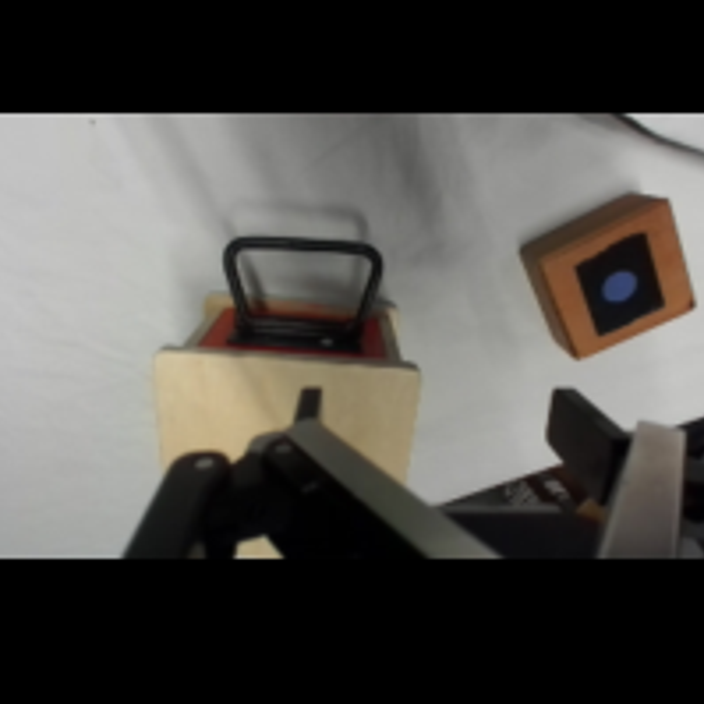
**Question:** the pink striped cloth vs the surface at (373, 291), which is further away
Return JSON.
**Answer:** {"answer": null}

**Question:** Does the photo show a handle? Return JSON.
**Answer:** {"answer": true}

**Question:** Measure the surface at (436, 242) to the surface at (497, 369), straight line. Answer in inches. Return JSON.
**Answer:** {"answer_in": 4.9}

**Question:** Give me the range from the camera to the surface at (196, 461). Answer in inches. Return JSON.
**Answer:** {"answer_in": 4.0}

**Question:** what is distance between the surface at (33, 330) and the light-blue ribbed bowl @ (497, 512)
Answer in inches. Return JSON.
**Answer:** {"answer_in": null}

